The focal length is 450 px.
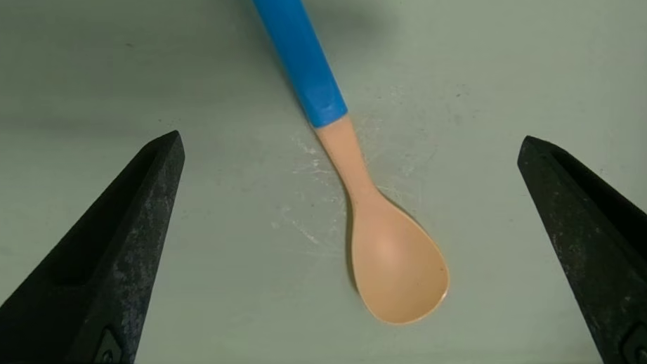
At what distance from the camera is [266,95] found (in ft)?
0.55

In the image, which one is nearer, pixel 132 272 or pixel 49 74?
pixel 132 272

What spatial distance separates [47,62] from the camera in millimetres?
146

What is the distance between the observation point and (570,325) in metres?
0.26

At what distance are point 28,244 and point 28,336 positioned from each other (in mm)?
121

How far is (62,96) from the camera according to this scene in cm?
15.1

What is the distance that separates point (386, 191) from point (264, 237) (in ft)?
0.18

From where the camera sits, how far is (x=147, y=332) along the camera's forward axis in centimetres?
19.2

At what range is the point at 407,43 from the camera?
0.575 feet

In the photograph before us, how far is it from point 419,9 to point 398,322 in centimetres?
13.5

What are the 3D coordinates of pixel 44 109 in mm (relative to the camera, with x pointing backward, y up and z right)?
(-151, 25, -95)

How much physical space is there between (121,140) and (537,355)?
0.24 metres

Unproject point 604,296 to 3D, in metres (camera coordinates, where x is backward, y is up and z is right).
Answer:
(-0.089, -0.022, 0.054)

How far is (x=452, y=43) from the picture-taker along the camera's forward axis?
18.0cm

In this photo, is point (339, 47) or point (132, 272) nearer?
point (132, 272)

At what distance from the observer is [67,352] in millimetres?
63

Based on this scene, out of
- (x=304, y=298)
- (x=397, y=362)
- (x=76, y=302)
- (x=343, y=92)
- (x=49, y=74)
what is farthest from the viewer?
(x=397, y=362)

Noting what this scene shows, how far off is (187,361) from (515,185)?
0.555ft

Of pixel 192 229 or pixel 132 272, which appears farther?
pixel 192 229

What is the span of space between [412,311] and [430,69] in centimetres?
10.8

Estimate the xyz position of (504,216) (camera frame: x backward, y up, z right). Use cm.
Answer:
(-21.7, -1.6, 8.6)

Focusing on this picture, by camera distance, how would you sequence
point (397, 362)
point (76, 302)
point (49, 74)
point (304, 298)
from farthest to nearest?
point (397, 362), point (304, 298), point (49, 74), point (76, 302)

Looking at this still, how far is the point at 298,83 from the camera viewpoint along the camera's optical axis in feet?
0.51
